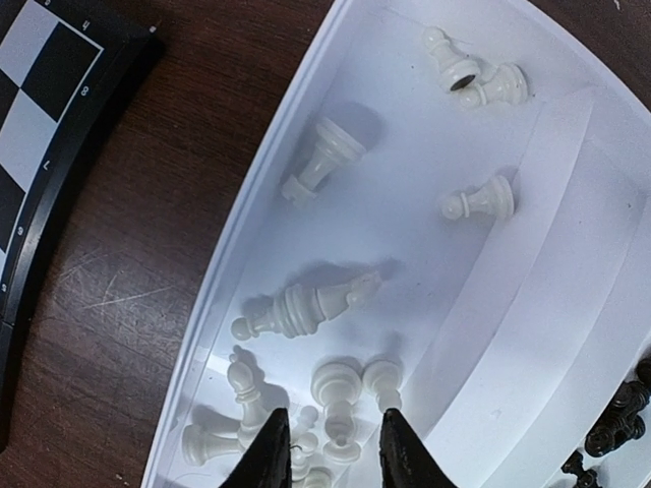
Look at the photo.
Does the camera see the surface at (535, 135) from a shorter distance than the surface at (127, 452)? Reply YES or NO. YES
camera to the surface at (162, 154) distance pls
Tell me briefly. Approximately 4.6 in.
What's the straight distance from the surface at (379, 157) over to the surface at (226, 393)? Tell me briefly. It's about 4.3 in.
The surface at (323, 435) closer than 2 in to the lens? Reply YES or NO. NO
What is the true 3D distance from the surface at (162, 154) to the surface at (127, 452)? Tell me briefly. I get 6.1 in.
Are the camera and the surface at (226, 393) separated by more than 3 in? Reply YES or NO. YES
Distance of the surface at (379, 157) from the lens? Tell me briefly. Roughly 4.5 in.
What is the distance between the camera and the surface at (508, 55)? Tell me briefly. The camera is 3.8 in from the surface at (508, 55).
